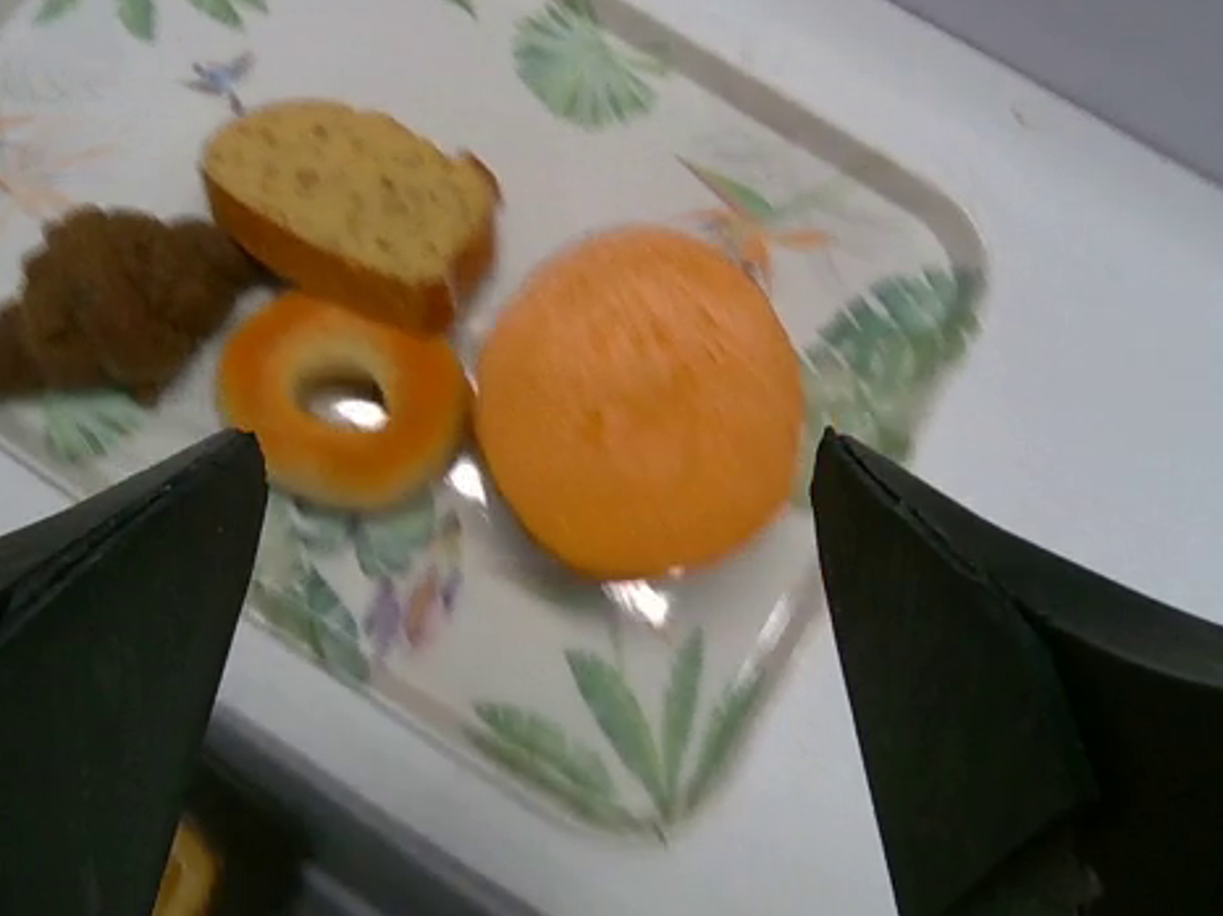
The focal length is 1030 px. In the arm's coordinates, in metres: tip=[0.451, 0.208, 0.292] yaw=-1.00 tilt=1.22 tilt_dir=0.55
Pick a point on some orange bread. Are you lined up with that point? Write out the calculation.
Orange bread: pixel (636, 379)
Going straight down, the gripper lands at: (518, 610)
Offset right in the image ~ 0.036 m
Offset up in the image ~ 0.067 m
Image right, in the arm's axes = (cos(yaw), sin(yaw)) = (cos(-1.00), sin(-1.00)) = (0.540, -0.841)
Image up, in the arm's axes = (-sin(yaw), cos(yaw)) = (0.841, 0.540)
Move = offset right * image right + offset up * image up = 0.036 * (0.540, -0.841) + 0.067 * (0.841, 0.540) = (0.076, 0.006) m
Target = tip + move = (0.451, 0.208) + (0.076, 0.006) = (0.527, 0.214) m
Length of the move = sqrt(0.076**2 + 0.006**2) = 0.076 m
Lined up (within 0.02 m)? 0.076 >= 0.02, so no
